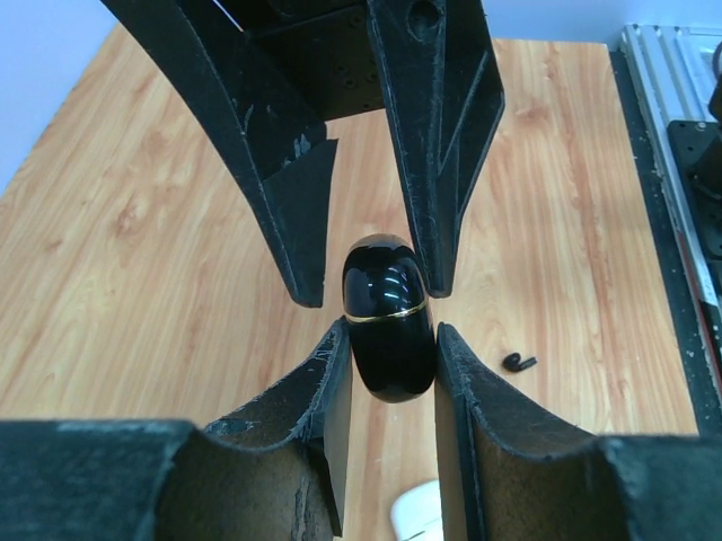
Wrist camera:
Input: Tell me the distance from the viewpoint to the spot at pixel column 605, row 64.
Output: 636 mm.
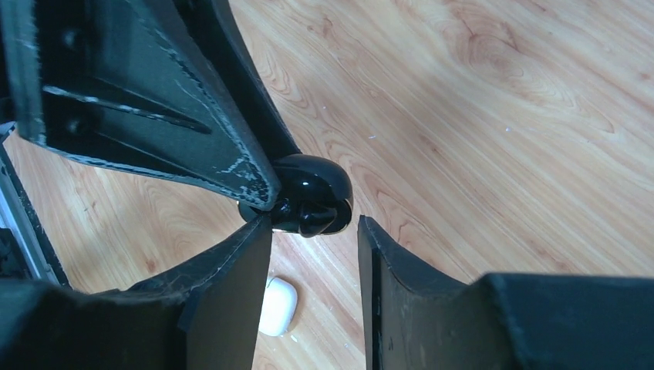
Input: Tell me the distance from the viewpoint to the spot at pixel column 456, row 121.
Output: 321 mm.
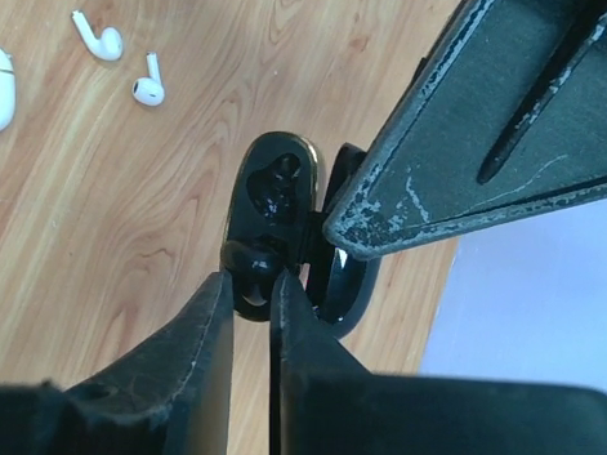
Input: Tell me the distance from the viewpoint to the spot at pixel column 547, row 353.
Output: 507 mm.
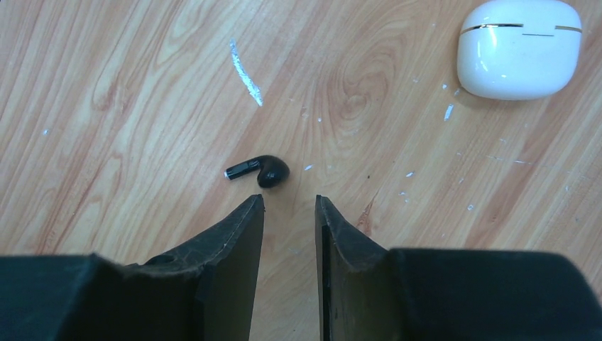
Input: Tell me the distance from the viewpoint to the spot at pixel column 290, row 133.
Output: 155 mm.
